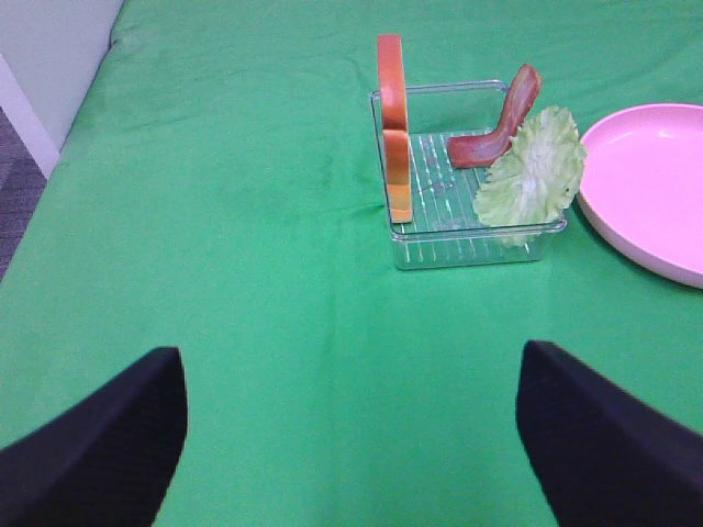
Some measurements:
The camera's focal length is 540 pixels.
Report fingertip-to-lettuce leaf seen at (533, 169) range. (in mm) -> Around 380 millimetres, I'd say.
